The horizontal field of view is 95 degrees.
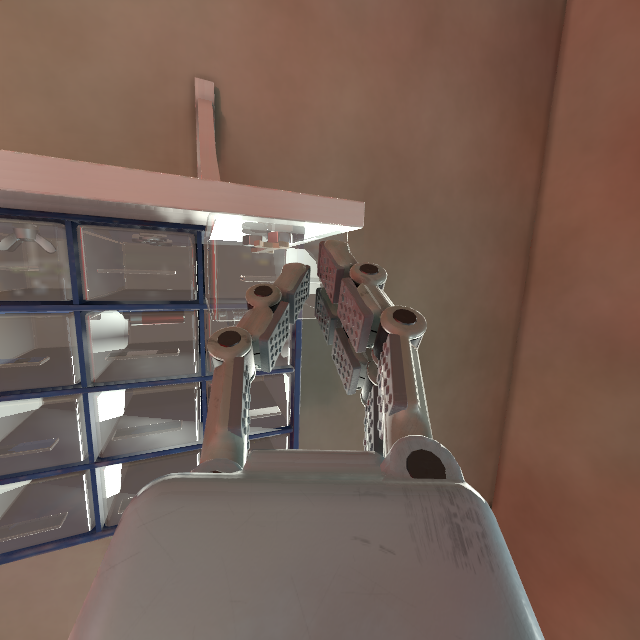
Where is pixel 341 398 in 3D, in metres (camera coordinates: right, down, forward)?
(0.041, 0.151, 0.562)

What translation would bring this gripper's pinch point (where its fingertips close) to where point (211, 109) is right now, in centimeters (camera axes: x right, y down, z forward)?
(-14.1, -26.4, 24.3)

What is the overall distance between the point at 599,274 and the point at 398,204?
0.429 m

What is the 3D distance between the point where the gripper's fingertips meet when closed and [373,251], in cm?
41.9

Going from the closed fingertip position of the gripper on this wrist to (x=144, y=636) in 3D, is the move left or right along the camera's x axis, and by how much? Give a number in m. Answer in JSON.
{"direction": "left", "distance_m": 0.019}

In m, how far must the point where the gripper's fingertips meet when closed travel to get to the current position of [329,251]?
0.023

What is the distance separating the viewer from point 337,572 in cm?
4.3

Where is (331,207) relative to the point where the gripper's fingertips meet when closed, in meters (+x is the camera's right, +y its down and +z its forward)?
(0.013, -0.076, 0.094)

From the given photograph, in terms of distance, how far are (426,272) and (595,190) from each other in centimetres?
37.0

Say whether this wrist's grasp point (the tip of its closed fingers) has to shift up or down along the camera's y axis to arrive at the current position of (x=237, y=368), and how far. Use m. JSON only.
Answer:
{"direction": "down", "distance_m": 0.031}

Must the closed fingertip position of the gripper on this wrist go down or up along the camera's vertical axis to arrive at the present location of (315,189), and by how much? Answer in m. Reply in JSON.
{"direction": "up", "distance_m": 0.197}

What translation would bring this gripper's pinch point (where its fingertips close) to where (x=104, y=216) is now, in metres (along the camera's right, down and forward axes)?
(-0.175, -0.069, 0.096)

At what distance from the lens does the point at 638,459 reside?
0.533 meters

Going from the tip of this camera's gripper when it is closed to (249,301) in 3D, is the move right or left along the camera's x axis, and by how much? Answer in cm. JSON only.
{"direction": "left", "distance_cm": 2.5}

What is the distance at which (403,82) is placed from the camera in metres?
0.504

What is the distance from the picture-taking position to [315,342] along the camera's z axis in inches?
20.53

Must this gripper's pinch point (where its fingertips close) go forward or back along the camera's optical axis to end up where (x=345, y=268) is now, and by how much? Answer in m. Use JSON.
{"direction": "back", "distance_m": 0.026}

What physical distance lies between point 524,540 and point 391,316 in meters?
0.974

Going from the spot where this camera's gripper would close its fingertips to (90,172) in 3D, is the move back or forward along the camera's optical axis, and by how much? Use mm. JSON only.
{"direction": "forward", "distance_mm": 33}

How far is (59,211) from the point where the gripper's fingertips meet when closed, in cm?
22.4
